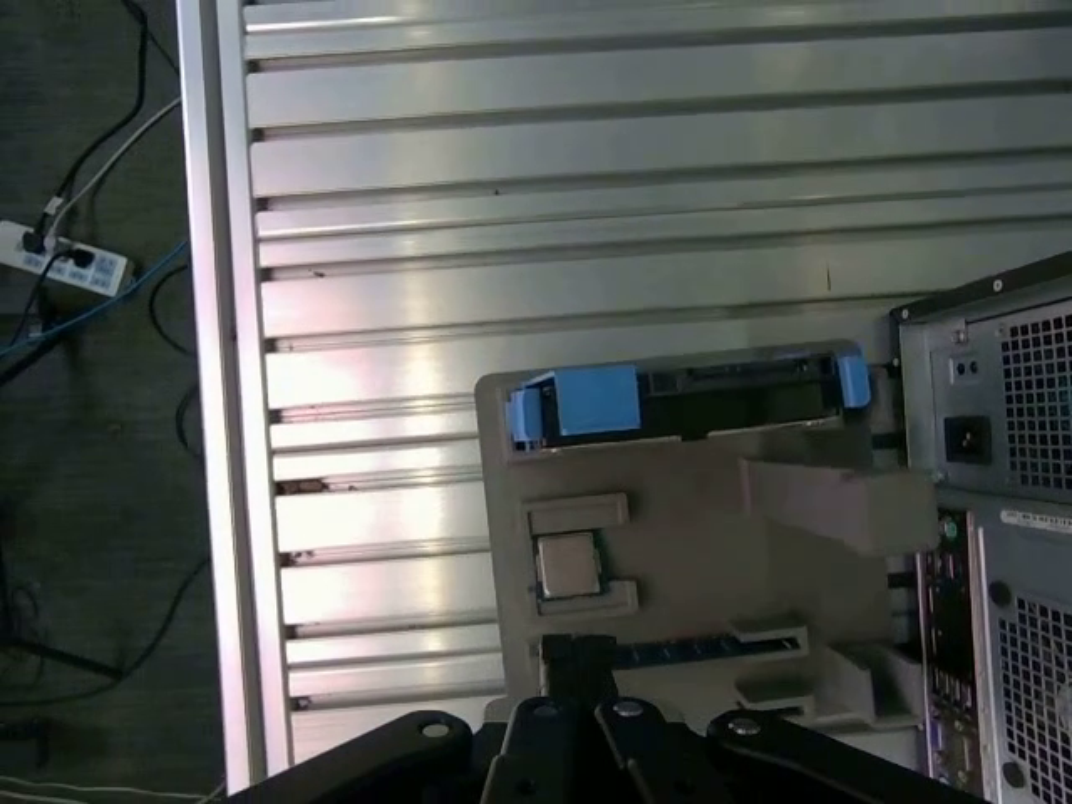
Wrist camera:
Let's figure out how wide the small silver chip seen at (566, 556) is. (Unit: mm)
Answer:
31 millimetres
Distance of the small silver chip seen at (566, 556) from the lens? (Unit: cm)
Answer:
35.5 centimetres
